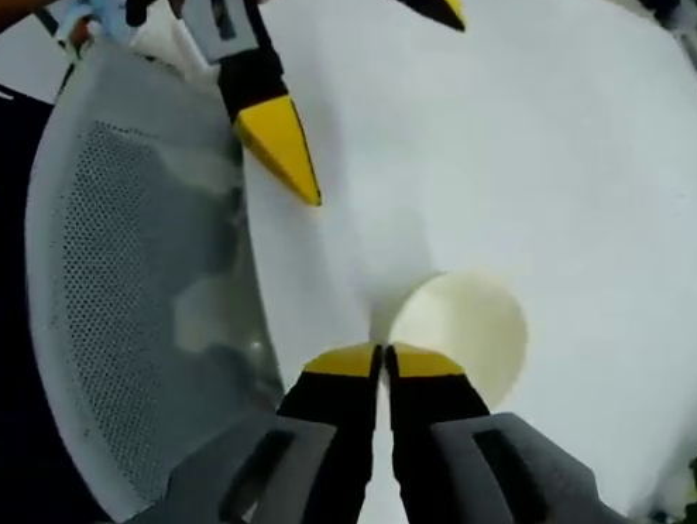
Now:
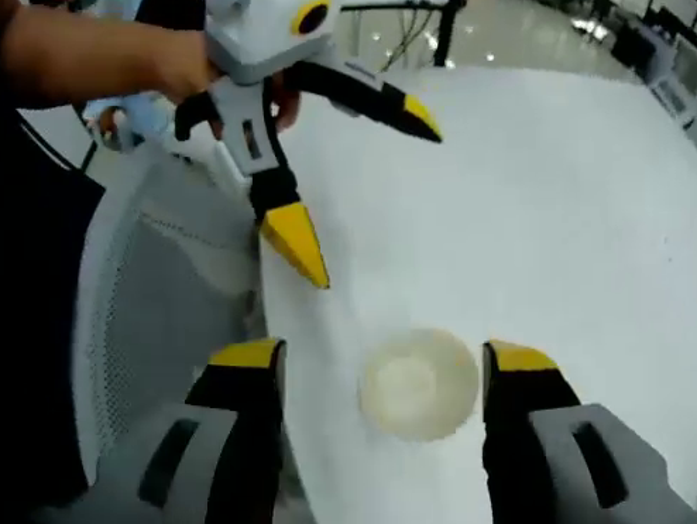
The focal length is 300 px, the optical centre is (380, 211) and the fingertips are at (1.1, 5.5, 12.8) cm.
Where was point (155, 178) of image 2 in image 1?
[109, 79]
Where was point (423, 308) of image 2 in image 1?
[426, 227]
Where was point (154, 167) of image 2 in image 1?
[106, 66]
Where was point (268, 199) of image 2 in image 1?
[244, 95]
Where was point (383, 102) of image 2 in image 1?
out of view
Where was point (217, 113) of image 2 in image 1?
out of view
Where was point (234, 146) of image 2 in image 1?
[198, 23]
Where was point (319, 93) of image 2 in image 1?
out of view
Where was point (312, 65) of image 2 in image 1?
out of view
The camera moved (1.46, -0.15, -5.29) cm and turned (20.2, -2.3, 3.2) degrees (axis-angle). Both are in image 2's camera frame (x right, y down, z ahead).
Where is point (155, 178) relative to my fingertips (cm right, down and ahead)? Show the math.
Same point in image 1: (109, 79)
Lens distortion: too large to triangulate
Depth by eye: about 21.1 cm
Right of the camera: about -20.1 cm
Down from the camera: about -3.0 cm
Offset = (right, down, depth) - fingertips = (-20.1, -3.0, 21.1) - (1.1, 5.5, 12.8) = (-21.2, -8.5, 8.3) cm
If I closed now, would that point be between the fingertips? no
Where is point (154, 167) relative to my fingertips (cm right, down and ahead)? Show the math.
Same point in image 1: (106, 66)
Lens distortion: too large to triangulate
Depth by eye: about 20.9 cm
Right of the camera: about -20.2 cm
Down from the camera: about -4.0 cm
Offset = (right, down, depth) - fingertips = (-20.2, -4.0, 20.9) - (1.1, 5.5, 12.8) = (-21.3, -9.5, 8.1) cm
If I closed now, would that point be between the fingertips? no
